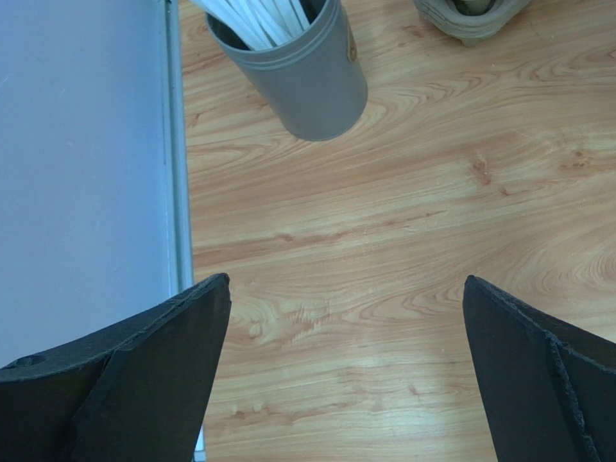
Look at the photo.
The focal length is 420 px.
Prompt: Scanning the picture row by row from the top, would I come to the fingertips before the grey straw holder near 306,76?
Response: no

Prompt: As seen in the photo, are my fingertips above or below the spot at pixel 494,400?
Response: above

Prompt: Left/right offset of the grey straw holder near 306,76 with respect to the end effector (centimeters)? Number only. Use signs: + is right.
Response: -3.6

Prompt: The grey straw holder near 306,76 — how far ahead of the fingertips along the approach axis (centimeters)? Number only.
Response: 24.4

